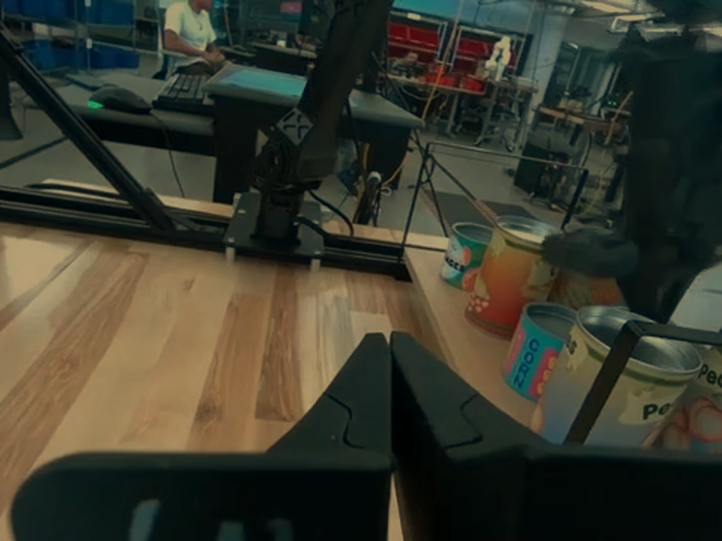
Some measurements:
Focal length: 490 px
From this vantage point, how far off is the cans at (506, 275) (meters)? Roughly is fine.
0.44
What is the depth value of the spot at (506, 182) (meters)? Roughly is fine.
4.11
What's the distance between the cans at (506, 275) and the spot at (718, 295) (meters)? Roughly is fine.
3.27
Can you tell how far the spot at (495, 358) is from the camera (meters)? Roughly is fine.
0.43
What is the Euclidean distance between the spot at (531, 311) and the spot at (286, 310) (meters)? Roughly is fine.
0.25
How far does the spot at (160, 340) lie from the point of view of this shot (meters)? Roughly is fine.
0.43
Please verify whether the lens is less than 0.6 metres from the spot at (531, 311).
Yes.
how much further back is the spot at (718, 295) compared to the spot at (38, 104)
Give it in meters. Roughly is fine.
2.50
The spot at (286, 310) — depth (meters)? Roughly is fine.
0.52
